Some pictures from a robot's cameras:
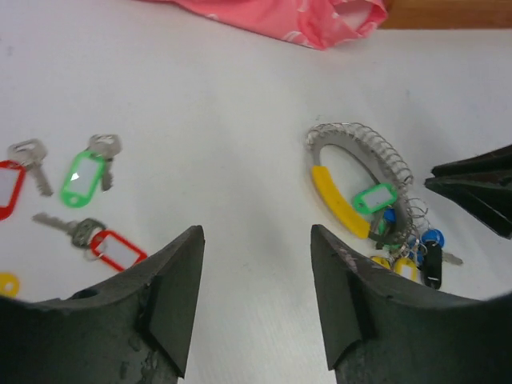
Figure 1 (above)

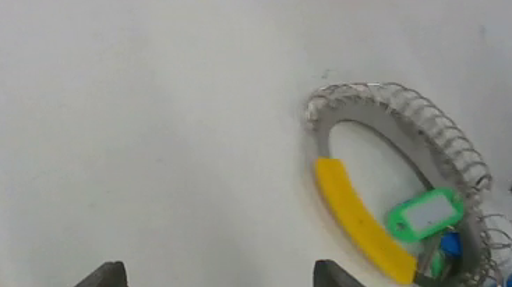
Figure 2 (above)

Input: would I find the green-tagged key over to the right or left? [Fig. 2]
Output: Right
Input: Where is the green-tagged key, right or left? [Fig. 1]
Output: Right
